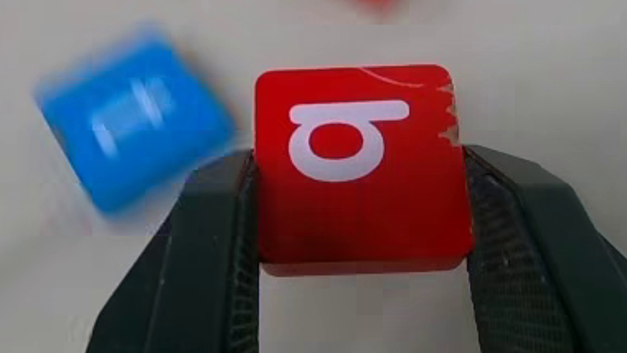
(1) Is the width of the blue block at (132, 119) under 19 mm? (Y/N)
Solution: N
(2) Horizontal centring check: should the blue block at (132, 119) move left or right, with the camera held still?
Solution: right
